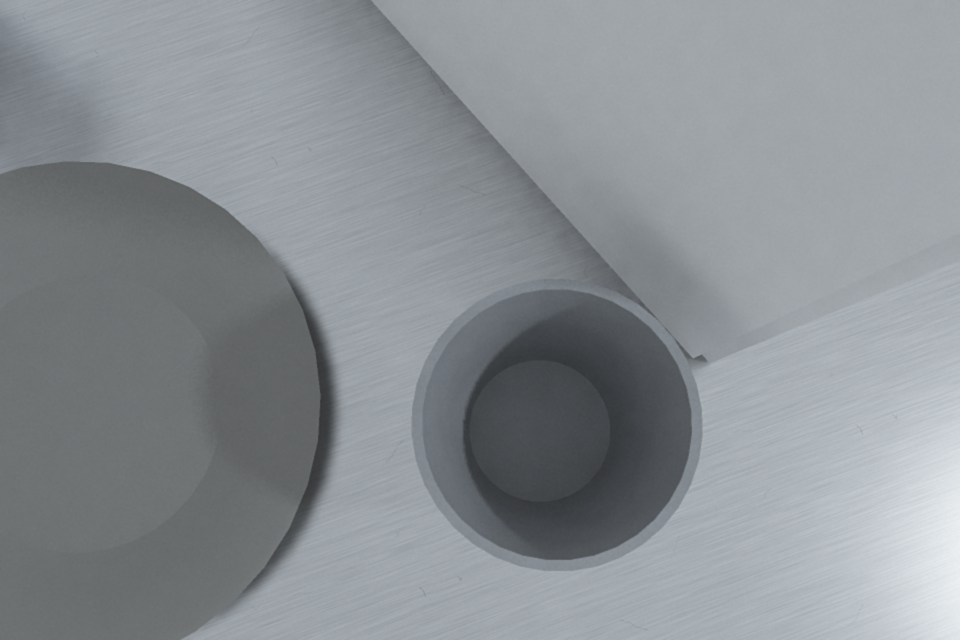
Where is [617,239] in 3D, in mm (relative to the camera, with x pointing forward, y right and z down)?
(330, 47, -27)

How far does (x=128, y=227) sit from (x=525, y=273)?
14.6 centimetres

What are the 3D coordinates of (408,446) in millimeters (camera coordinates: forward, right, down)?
(355, -26, 46)

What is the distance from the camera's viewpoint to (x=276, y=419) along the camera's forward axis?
34.2cm

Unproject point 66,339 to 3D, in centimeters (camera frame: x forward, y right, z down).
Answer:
(35.7, -15.2, 0.7)

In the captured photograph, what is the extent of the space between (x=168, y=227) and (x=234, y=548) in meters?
0.12

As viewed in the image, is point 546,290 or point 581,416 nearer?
point 546,290

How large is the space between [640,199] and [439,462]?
96mm

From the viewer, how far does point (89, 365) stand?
14.00 inches

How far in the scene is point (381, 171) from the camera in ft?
1.21

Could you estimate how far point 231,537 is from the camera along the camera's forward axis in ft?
1.10

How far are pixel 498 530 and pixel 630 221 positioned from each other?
0.10 m

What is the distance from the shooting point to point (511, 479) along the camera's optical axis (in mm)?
350

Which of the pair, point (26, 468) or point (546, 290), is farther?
point (26, 468)

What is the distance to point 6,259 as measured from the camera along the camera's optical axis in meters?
0.36

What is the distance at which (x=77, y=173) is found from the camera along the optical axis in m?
0.35

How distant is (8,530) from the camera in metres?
0.35

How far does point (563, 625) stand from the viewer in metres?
0.35

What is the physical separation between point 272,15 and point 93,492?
19.2cm
